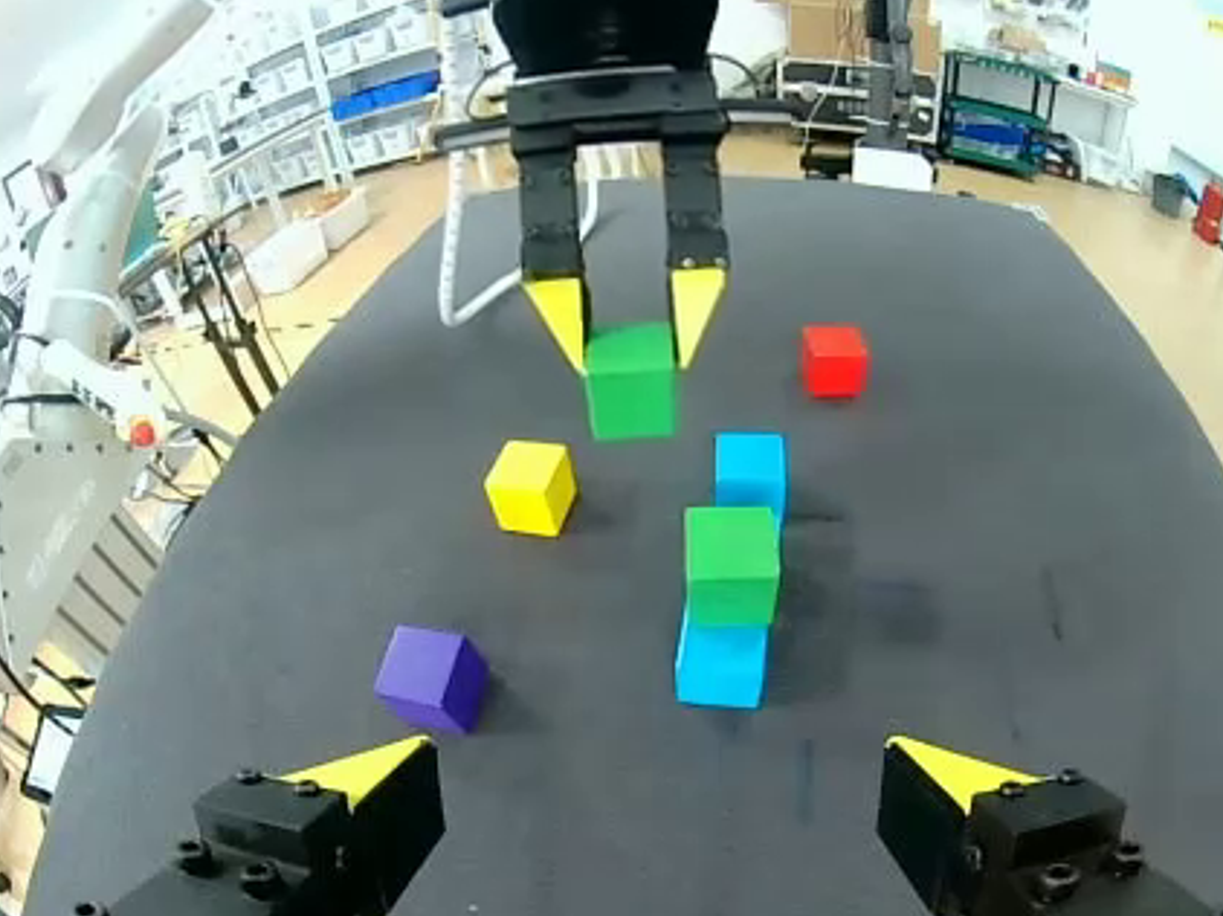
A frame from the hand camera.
**Question:** Does the red cube at (x=833, y=357) fall short of being as far from the camera as the green cube at (x=731, y=540)? Return JSON.
**Answer:** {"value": "no"}

**Question:** If you read the photo like a line of Hebrew text, does the red cube at (x=833, y=357) come before or after the middle? Return JSON.
**Answer:** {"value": "before"}

**Question:** To help a person at the camera spot the yellow cube at (x=531, y=488), should I tell them it's left or right of the red cube at (x=833, y=357)? Return JSON.
**Answer:** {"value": "left"}

**Question:** A vertical line sweeps across the photo from right to left. Which does it reach last, the purple cube at (x=436, y=676) or the blue cube at (x=752, y=459)? Return JSON.
**Answer:** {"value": "the purple cube"}

**Question:** Which one, the green cube at (x=731, y=540) or the yellow cube at (x=531, y=488), is not the rightmost of the two? Return JSON.
**Answer:** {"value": "the yellow cube"}

